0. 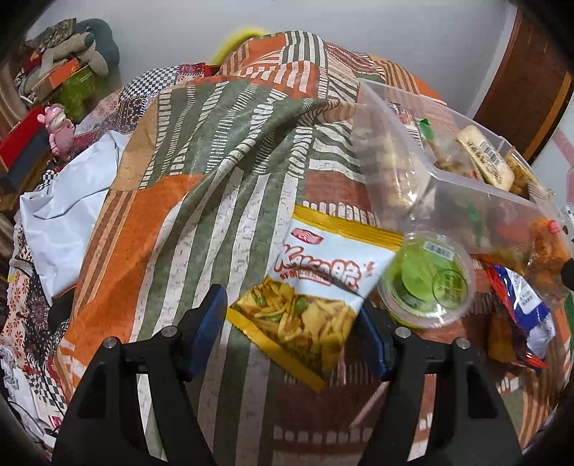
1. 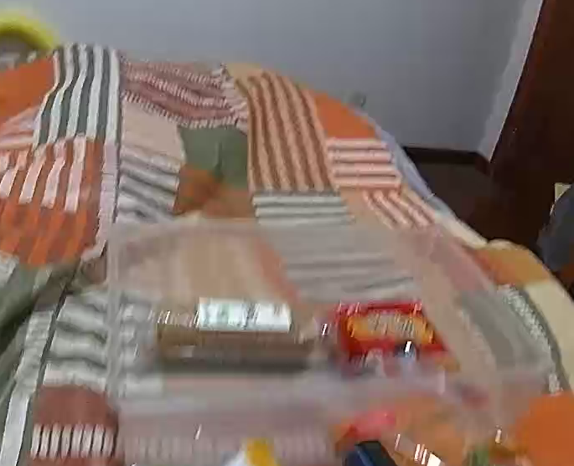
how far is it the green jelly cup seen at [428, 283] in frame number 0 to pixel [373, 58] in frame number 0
78.9 cm
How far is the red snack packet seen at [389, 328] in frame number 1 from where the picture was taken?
35.2 cm
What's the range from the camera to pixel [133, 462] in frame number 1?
22.7 cm
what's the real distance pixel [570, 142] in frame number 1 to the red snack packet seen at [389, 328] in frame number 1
209.8 cm
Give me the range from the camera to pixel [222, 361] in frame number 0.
9.6 cm
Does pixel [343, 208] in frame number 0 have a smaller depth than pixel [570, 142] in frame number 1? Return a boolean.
true
